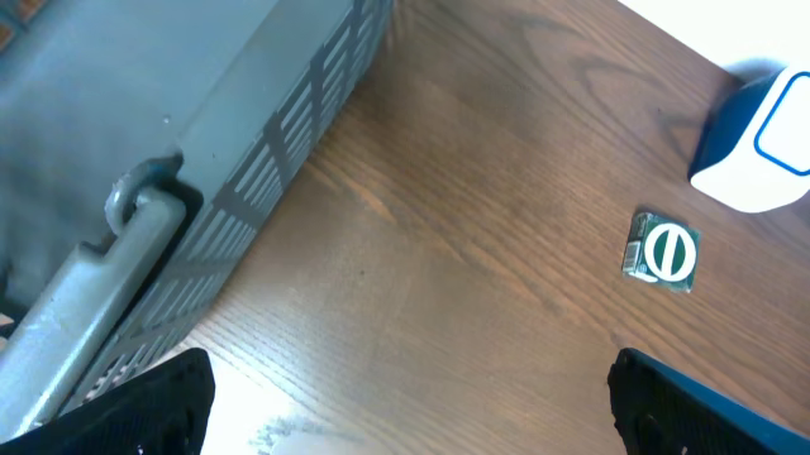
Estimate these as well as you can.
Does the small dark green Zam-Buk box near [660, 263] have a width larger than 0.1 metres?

no

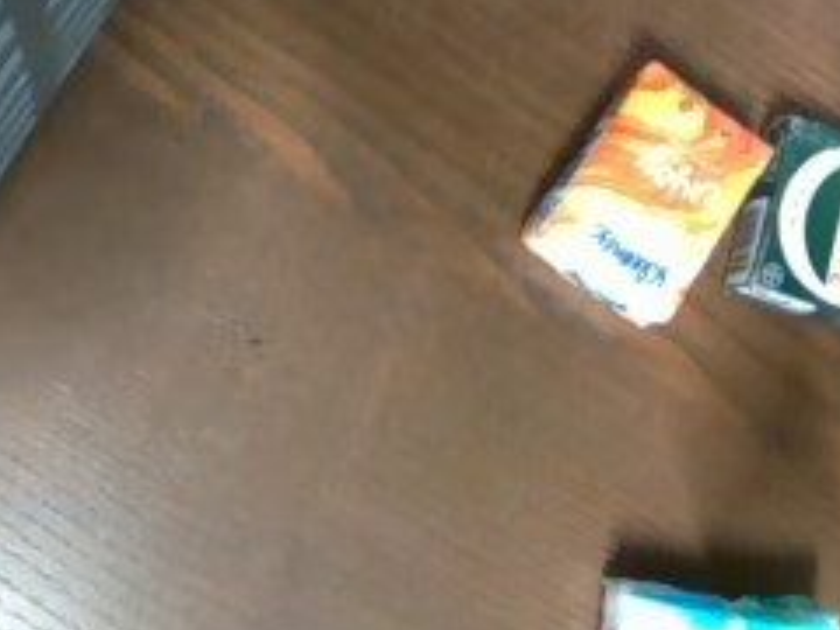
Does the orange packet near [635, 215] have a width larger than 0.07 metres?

no

